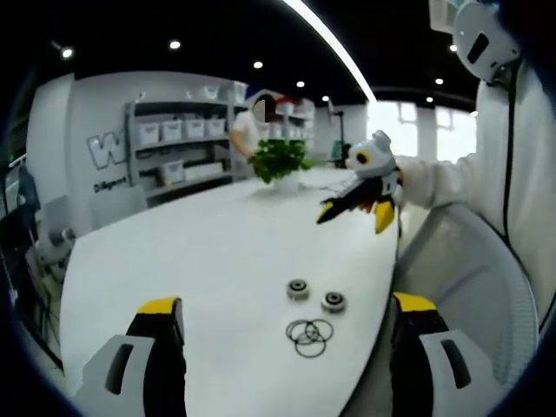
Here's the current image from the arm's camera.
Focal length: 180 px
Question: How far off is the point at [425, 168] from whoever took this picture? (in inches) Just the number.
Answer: 11.4

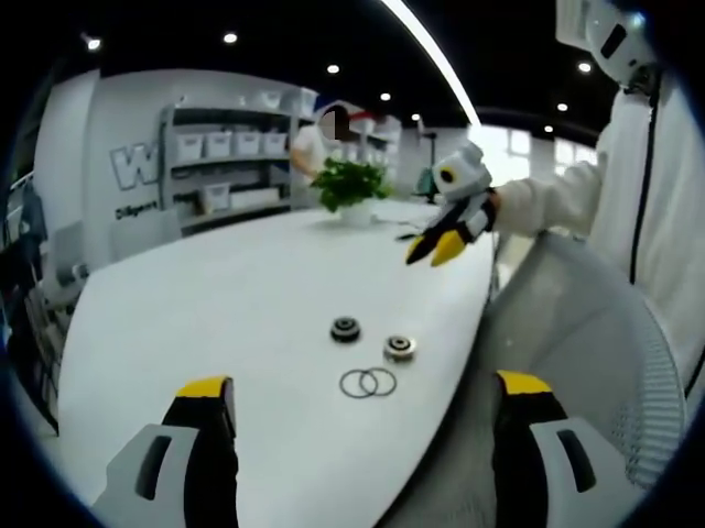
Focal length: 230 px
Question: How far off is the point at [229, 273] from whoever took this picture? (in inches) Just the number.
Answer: 21.1

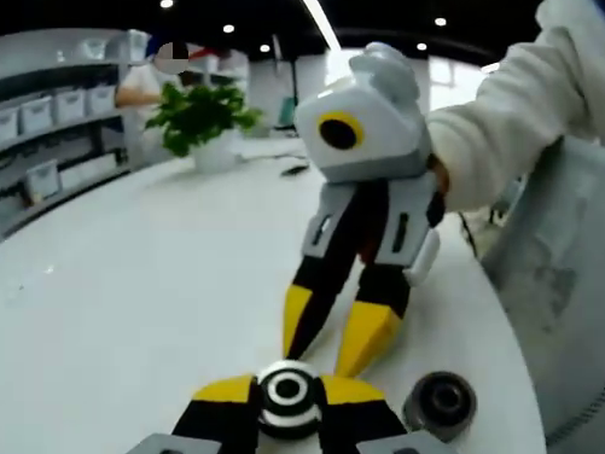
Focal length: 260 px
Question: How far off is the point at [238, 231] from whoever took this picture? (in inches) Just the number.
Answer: 13.2

